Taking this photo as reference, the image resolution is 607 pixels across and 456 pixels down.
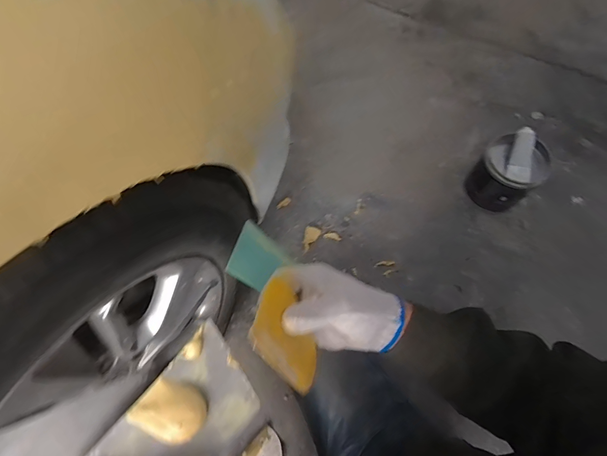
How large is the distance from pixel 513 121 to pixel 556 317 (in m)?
0.553

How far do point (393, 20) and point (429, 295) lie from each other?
92.3 cm

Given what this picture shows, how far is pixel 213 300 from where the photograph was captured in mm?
714

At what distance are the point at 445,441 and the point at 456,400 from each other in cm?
13.9

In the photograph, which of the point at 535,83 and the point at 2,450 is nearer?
the point at 2,450

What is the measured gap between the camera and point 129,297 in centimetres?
52.5

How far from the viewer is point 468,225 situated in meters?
0.947

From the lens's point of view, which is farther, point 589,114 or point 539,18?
point 539,18

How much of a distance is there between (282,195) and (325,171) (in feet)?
0.604

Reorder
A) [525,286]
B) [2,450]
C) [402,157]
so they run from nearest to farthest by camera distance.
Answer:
[2,450] → [525,286] → [402,157]

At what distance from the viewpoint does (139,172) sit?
1.066 feet

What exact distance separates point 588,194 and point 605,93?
0.370 m

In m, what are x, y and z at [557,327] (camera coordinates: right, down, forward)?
(0.602, 0.234, 0.835)

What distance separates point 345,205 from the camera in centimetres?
99.4

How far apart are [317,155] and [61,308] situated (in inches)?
32.52

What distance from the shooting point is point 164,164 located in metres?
0.347

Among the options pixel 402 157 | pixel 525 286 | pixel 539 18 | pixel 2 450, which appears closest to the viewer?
pixel 2 450

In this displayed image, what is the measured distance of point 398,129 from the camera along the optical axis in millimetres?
1043

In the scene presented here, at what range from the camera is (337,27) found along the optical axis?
127.7 cm

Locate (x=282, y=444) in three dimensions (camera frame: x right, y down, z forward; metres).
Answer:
(-0.047, 0.474, 0.775)

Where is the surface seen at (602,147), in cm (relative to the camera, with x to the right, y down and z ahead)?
(87.1, -23.6, 103.0)

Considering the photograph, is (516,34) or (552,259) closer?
(552,259)

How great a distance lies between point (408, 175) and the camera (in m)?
1.044
